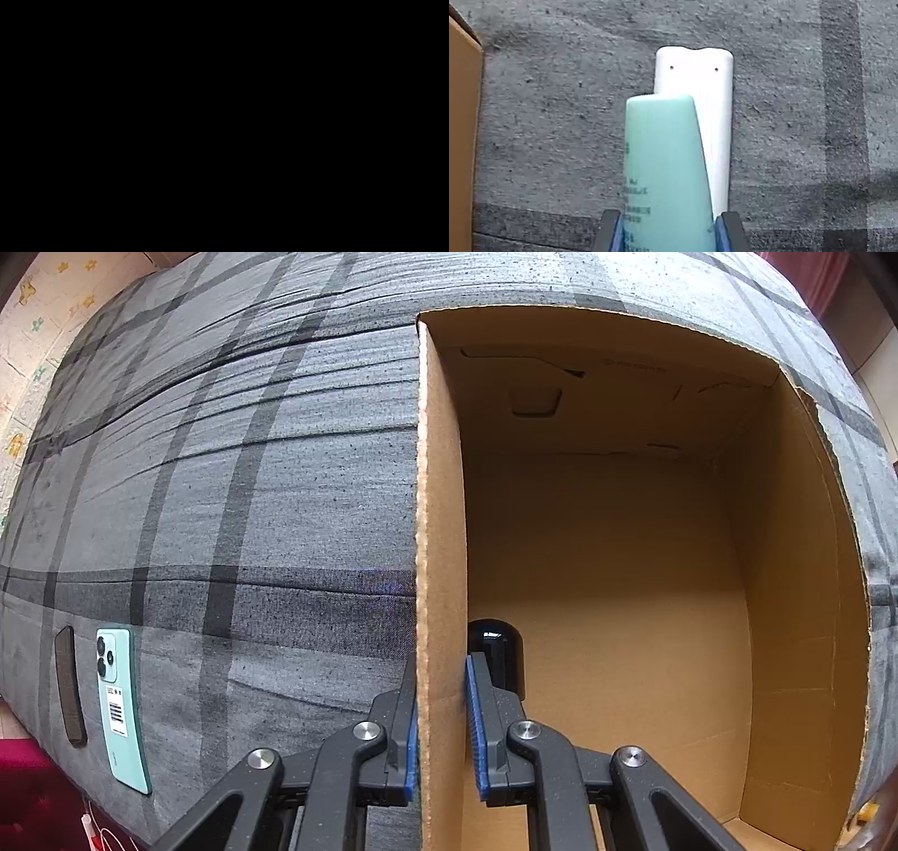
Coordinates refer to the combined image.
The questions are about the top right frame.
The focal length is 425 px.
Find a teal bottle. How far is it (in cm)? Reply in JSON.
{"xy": [668, 229], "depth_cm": 10.4}
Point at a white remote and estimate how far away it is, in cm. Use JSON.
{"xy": [714, 106], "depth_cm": 23.7}
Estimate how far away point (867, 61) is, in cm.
24.9
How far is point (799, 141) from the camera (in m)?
0.240
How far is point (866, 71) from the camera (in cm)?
24.8
